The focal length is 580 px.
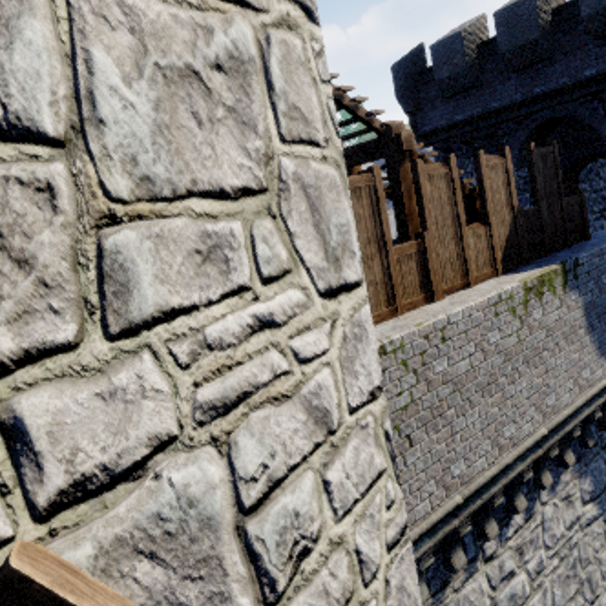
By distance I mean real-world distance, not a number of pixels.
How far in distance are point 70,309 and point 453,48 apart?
20.9 metres

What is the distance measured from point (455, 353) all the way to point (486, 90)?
14018 mm

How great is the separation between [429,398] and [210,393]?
21.4 feet

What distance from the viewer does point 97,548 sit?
163 cm

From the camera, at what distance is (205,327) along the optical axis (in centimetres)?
217

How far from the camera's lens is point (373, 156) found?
35.0 ft

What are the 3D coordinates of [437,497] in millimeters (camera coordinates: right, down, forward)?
(1701, 2594, 8340)

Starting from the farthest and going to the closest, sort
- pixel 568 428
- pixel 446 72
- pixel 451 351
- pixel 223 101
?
1. pixel 446 72
2. pixel 568 428
3. pixel 451 351
4. pixel 223 101

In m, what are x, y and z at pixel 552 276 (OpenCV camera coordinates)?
(4.16, -0.47, 11.12)

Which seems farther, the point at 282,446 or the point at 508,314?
the point at 508,314

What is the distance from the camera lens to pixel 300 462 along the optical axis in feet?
8.82

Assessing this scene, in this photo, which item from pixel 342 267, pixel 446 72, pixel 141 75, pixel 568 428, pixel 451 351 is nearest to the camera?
pixel 141 75

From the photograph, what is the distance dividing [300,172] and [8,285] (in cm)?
179

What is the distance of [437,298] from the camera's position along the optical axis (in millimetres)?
9619

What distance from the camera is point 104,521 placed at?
166 centimetres

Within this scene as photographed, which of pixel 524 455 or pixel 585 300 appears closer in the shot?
pixel 524 455

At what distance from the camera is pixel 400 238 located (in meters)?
10.6

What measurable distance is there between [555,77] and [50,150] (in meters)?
19.2

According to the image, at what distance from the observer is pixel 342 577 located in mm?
2936

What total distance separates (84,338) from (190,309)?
20.1 inches

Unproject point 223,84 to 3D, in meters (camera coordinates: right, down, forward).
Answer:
(-0.35, -0.92, 2.42)

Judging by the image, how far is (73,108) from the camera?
1.69 meters
